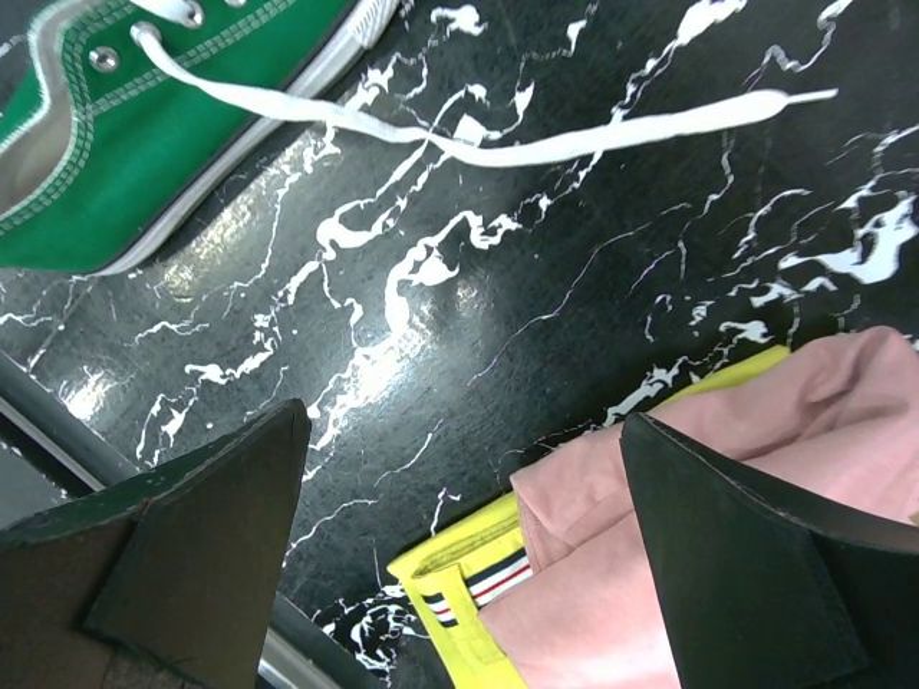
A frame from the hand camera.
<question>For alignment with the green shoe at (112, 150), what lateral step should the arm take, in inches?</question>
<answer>Left: 5.4 inches.</answer>
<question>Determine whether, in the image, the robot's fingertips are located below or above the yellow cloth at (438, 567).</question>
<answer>Above.</answer>
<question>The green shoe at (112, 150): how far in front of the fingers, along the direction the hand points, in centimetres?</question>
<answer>Approx. 12.2 centimetres.</answer>
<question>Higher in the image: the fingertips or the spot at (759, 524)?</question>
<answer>The fingertips.</answer>
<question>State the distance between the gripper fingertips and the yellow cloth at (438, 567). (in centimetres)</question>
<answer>Approx. 16.0 centimetres.</answer>
